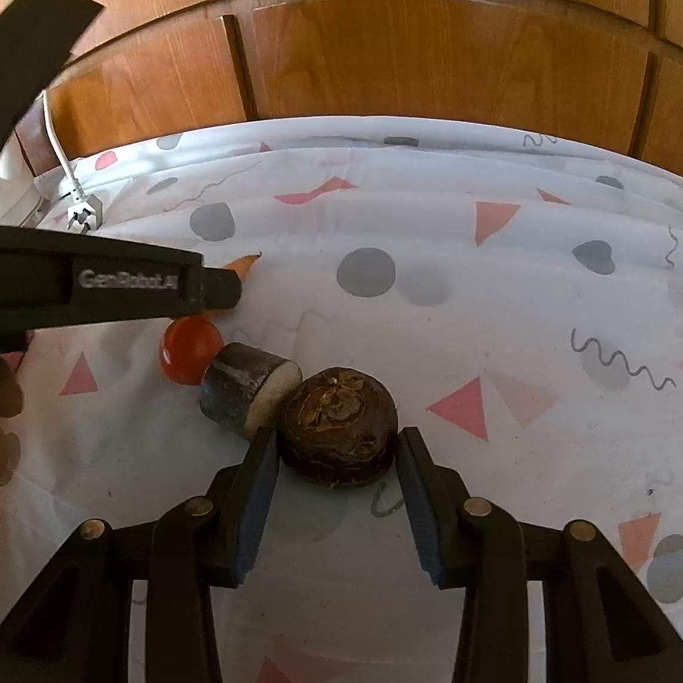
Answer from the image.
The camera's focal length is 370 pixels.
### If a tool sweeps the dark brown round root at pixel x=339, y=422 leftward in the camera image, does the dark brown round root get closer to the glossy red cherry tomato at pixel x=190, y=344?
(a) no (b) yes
b

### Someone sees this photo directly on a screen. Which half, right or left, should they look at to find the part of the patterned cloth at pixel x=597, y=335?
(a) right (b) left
a

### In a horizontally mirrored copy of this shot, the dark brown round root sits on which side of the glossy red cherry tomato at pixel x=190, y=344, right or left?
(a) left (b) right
a

